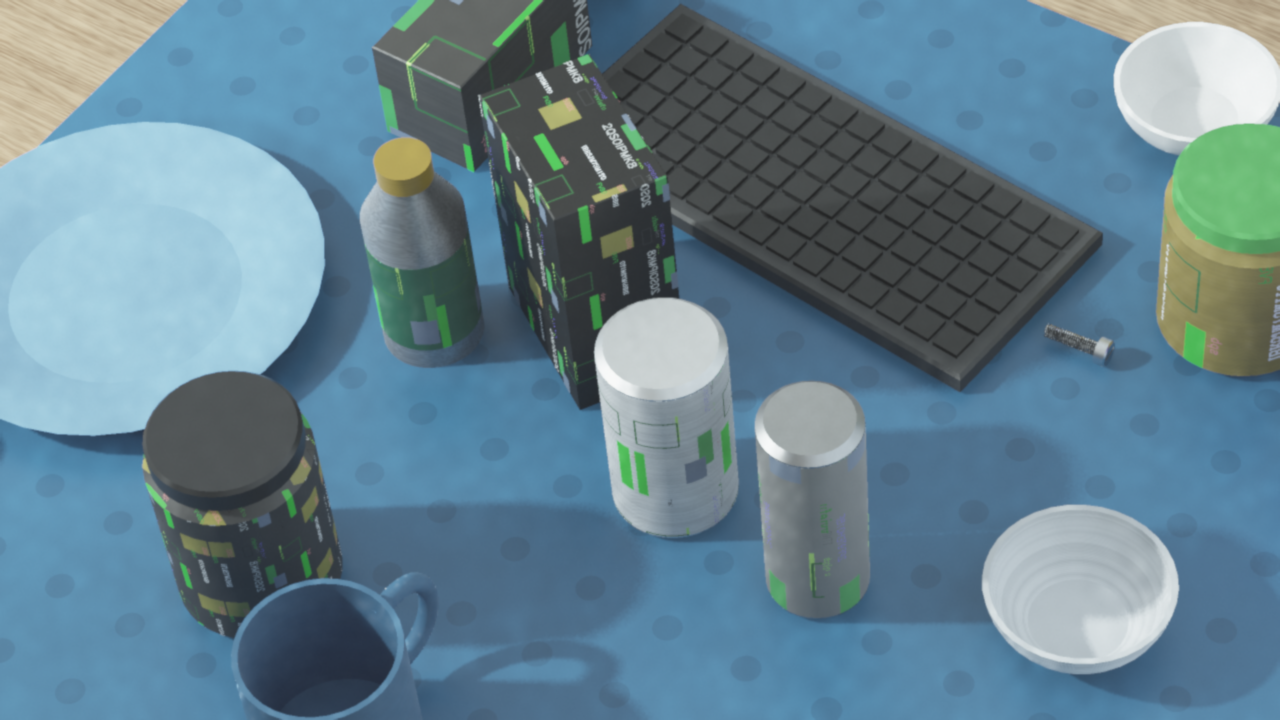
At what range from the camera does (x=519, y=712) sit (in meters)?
1.662

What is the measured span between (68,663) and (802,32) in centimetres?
57.6

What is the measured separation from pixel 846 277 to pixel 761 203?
0.073 meters

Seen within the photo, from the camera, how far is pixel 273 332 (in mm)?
1811

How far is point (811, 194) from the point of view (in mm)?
1845

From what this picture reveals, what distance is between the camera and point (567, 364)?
176.5cm

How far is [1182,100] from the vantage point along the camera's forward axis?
188.7 cm

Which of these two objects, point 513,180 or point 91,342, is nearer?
point 513,180

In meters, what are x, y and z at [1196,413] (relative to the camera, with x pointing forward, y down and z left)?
(1.750, 0.028, -0.293)

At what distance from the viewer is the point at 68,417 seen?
1783 mm

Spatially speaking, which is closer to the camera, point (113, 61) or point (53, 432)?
point (53, 432)

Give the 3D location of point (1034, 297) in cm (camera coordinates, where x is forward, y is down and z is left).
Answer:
(179.0, -3.4, -21.2)

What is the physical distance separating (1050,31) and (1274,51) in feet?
3.023

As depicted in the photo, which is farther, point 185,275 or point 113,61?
point 113,61

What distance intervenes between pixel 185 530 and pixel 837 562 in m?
0.321

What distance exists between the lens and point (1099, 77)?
190.9cm

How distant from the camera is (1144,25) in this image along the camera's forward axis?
9.301ft
